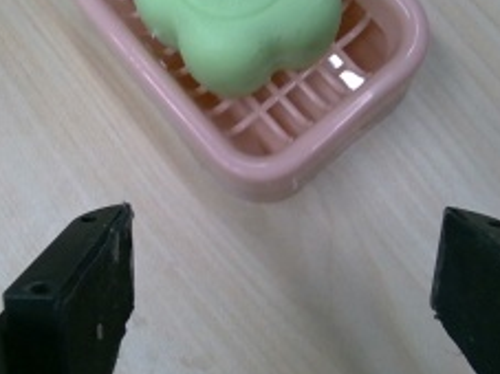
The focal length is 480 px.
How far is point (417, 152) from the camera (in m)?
0.180
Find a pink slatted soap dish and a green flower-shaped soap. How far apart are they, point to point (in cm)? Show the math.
Pink slatted soap dish: pixel (344, 122), depth: about 15.2 cm
Green flower-shaped soap: pixel (245, 3), depth: about 13.8 cm
Gap in the image plane: about 4.5 cm
Depth gap = 15.2 - 13.8 = 1.4 cm
Distance = sqrt(gap in the image plane^2 + depth gap^2) = sqrt(4.5^2 + 1.4^2) = 4.7 cm
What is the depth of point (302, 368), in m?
0.172
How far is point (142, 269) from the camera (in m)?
0.182
